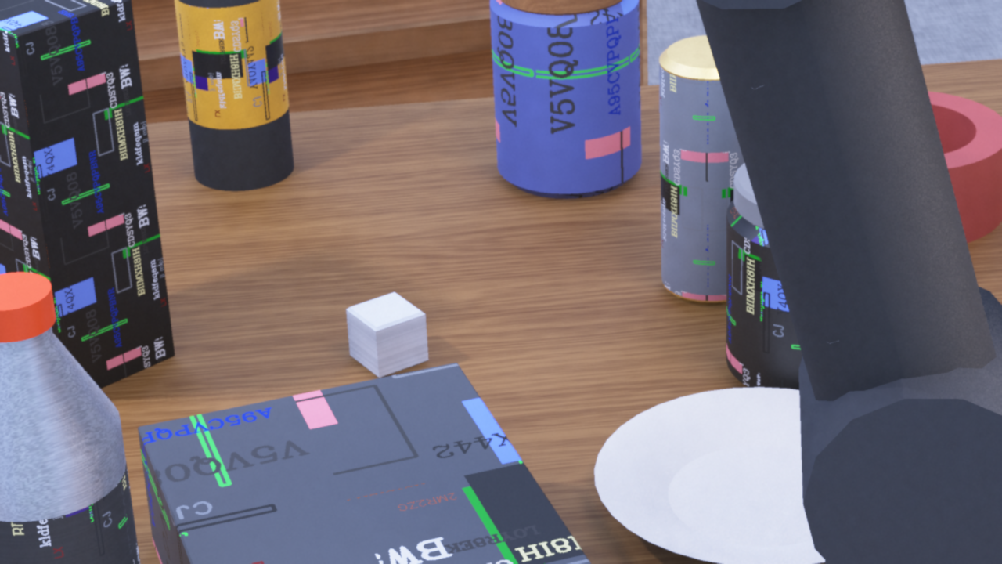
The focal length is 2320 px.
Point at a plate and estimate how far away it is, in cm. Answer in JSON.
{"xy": [713, 477], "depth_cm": 106.2}
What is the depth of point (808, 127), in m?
0.76
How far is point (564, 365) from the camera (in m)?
1.17
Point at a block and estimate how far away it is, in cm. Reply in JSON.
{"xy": [387, 334], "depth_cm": 115.6}
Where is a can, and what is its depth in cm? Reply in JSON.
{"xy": [695, 172], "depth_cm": 118.0}
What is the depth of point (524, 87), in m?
1.31
